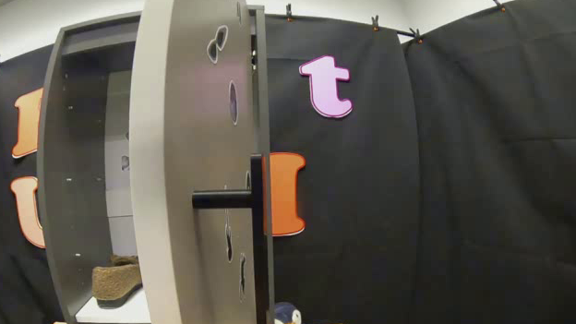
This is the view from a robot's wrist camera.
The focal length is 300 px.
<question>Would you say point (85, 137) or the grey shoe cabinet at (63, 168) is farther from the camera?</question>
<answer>point (85, 137)</answer>
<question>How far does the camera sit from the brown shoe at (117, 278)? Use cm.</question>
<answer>43.5</answer>
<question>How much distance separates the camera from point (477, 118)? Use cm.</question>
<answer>85.7</answer>
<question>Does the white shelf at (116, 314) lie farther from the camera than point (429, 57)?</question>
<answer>nope</answer>
